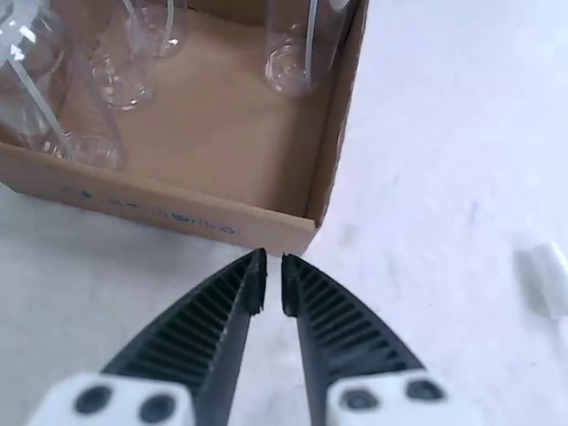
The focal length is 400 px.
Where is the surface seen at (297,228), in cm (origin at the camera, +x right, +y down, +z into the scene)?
(0.3, 0.6, 16.5)

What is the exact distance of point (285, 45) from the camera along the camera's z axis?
0.268 metres

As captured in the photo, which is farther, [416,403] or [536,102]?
[536,102]

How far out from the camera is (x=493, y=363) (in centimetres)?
21.7

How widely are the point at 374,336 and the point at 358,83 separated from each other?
0.221 metres

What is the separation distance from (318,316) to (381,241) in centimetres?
13.6

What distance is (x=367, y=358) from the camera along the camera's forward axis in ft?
0.293

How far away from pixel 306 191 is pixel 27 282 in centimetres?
15.4

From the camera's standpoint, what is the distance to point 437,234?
243 mm

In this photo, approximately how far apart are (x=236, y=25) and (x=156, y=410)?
10.55 inches

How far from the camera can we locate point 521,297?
234mm

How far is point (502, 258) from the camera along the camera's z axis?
0.797 feet

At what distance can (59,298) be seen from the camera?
0.197m

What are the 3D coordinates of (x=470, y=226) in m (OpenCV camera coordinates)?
(0.111, 0.008, 0.249)

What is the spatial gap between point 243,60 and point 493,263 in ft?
0.676

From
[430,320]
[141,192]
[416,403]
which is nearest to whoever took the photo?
[416,403]

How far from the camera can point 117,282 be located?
0.670 feet

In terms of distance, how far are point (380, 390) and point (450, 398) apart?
13mm

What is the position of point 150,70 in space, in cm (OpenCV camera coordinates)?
(-9.0, -9.2, 25.8)

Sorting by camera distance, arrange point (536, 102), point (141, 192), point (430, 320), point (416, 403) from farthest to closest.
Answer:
point (536, 102), point (430, 320), point (141, 192), point (416, 403)

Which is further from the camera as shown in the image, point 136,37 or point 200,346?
point 136,37

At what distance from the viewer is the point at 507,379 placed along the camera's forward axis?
8.47 inches

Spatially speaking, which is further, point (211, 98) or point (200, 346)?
point (211, 98)
